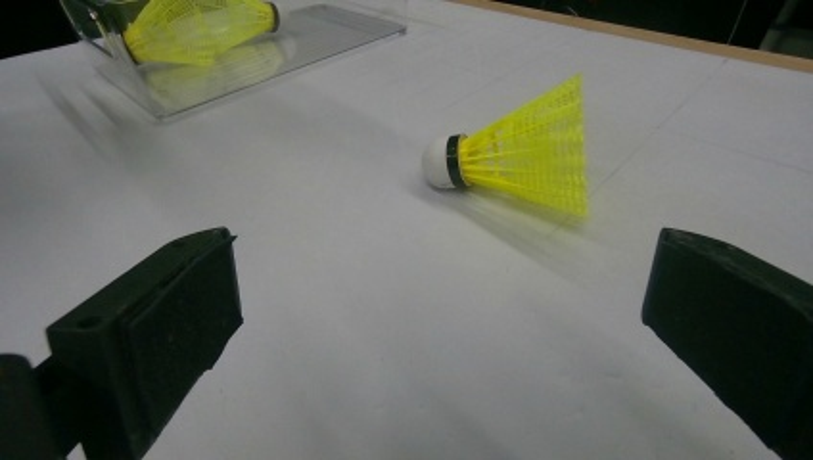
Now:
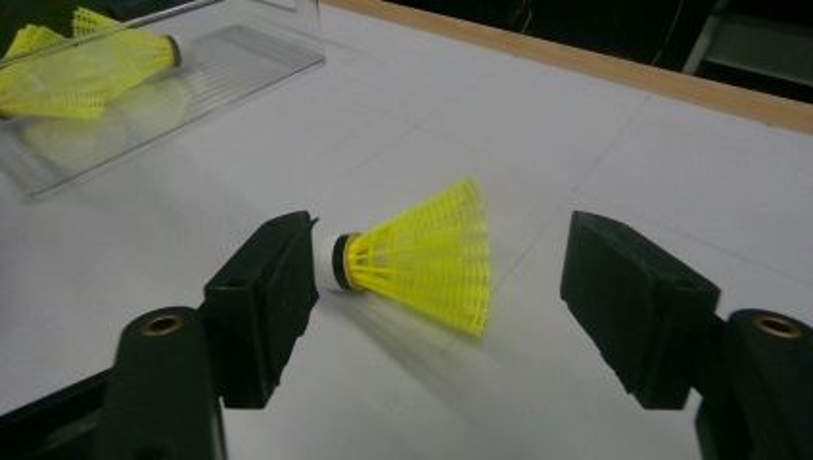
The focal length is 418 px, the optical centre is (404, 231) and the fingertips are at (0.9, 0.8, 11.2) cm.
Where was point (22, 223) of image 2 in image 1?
[153, 138]
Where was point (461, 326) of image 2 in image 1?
[565, 210]
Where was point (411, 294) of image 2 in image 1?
[518, 182]
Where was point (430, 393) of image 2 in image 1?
[538, 265]
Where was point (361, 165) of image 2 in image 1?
[450, 106]
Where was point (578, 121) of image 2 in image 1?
[656, 78]
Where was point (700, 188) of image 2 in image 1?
[789, 128]
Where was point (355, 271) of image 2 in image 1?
[467, 163]
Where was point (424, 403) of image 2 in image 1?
[534, 271]
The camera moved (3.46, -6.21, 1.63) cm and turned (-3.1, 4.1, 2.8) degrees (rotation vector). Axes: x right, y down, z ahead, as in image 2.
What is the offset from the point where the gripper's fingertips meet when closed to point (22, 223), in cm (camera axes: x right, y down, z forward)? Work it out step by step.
Match in image 1: (153, 138)
Lens distortion: small
With the camera's turn undone = (153, 138) rotated by (3.1, -4.1, -2.8) degrees = (101, 123)
Parallax in y = 123 − 223 = -100 px
Pixels from centre = 123 − 231 = -108 px
Depth = (focal length × move down − pixels from centre × move ahead) / parallax = (418 × (-6.21) − (-108) × 1.63) / (-100) = (-2595.78 − (-176.04)) / (-100) = -2419.74 / (-100) = 24.2 cm
Right of the camera ≈ -22.4 cm
Down from the camera ≈ -0.5 cm
Offset = (right, down, depth) − fingertips = (-22.4, -0.5, 24.2) − (0.9, 0.8, 11.2) = (-23.3, -1.3, 13.0) cm
Is that point where the fingertips would close? no
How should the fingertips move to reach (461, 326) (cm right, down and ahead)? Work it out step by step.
Match in image 1: (565, 210)
Lens distortion: small
With the camera's turn undone = (565, 210) rotated by (3.1, -4.1, -2.8) degrees = (530, 181)
Parallax in y = 181 − 326 = -145 px
Pixels from centre = 181 − 231 = -50 px
Depth = (focal length × move down − pixels from centre × move ahead) / parallax = (418 × (-6.21) − (-50) × 1.63) / (-145) = (-2595.78 − (-81.5)) / (-145) = -2514.28 / (-145) = 17.3 cm
Right of the camera = (x − centre x) × depth / focal length = (461 − 404) × 17.3 / 418 = 2.4 cm
Down from the camera = (y − centre y) × depth / focal length = (326 − 231) × 17.3 / 418 = 3.9 cm
Offset = (right, down, depth) − fingertips = (2.4, 3.9, 17.3) − (0.9, 0.8, 11.2) = (1.5, 3.1, 6.1) cm
Is that point where the fingertips would close? no
